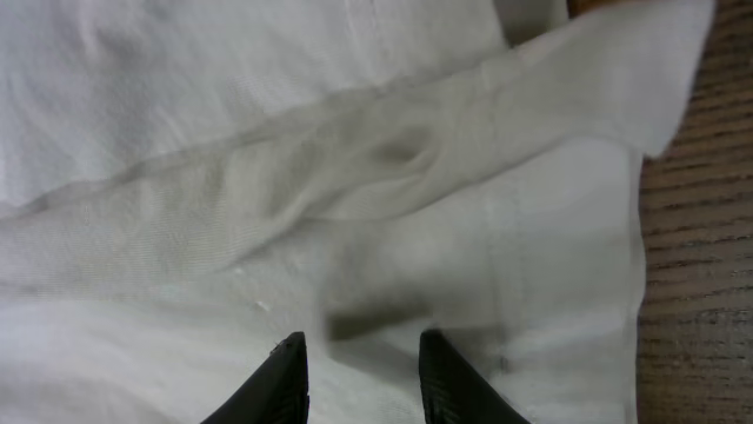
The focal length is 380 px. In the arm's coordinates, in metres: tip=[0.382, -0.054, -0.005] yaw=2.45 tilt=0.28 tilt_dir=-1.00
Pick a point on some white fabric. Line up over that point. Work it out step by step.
White fabric: at (435, 210)
Spot straight below the gripper: (377, 337)
Gap right in the picture ≈ 0.013 m
Gap up in the picture ≈ 0.036 m
Picture right, in the arm's axes = (cos(yaw), sin(yaw)) = (cos(2.45), sin(2.45)) = (-0.770, 0.638)
Picture up, in the arm's axes = (-sin(yaw), cos(yaw)) = (-0.638, -0.770)
Move = gap right × picture right + gap up × picture up = 0.013 × (-0.770, 0.638) + 0.036 × (-0.638, -0.770) = (-0.033, -0.019) m
Target = tip + move = (0.382, -0.054) + (-0.033, -0.019) = (0.349, -0.073) m
Length of the move = √((-0.033)² + (-0.019)²) = 0.038 m
Lined up before moving (within 0.02 m)? 0.038 ≥ 0.02, so no
